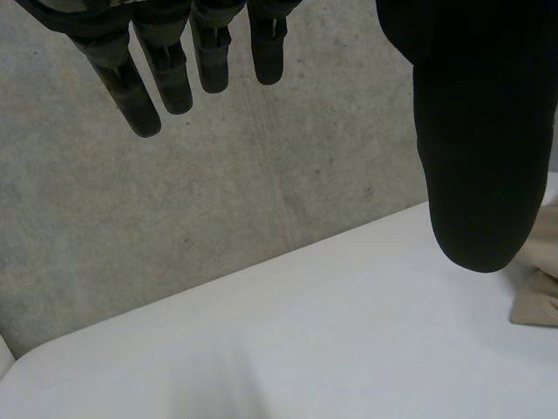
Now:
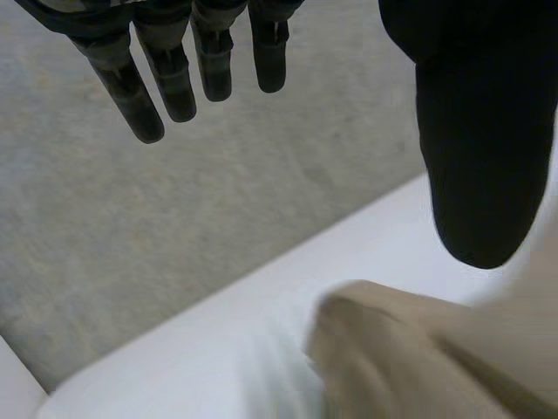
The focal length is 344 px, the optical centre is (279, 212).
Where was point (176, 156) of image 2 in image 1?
[175, 164]
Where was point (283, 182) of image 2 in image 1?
[264, 204]
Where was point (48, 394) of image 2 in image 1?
[15, 359]
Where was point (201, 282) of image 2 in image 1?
[176, 278]
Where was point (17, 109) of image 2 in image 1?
[36, 95]
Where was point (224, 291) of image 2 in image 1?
[195, 290]
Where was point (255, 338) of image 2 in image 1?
[221, 339]
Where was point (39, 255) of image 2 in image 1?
[31, 230]
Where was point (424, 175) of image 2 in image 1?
[383, 218]
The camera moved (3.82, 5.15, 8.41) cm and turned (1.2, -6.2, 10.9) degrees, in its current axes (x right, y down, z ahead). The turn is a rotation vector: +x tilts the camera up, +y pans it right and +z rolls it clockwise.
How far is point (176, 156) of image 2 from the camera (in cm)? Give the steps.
In image 1: (175, 164)
Lens distortion: small
Without the rotation = (175, 164) rotated by (-1.2, 6.2, -10.9) degrees = (208, 189)
Parallax in y = 189 - 156 = 33 px
Pixels from centre = 189 - 212 = -23 px
Depth = (focal length × move down - pixels from centre × move ahead) / parallax = (344 × 5.15 - (-23) × 8.41) / 33 = (1771.6 - (-193.43)) / 33 = 1965.03 / 33 = 59.5 cm
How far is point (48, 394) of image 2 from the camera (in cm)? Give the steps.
In image 1: (15, 359)
Lens distortion: small
Without the rotation = (15, 359) rotated by (-1.2, 6.2, -10.9) degrees = (98, 399)
Parallax in x = 98 - 48 = 50 px
Pixels from centre = 98 - 279 = -181 px
Depth = (focal length × move right - pixels from centre × move ahead) / parallax = (344 × 3.82 - (-181) × 8.41) / 50 = (1314.08 - (-1522.21)) / 50 = 2836.29 / 50 = 56.7 cm
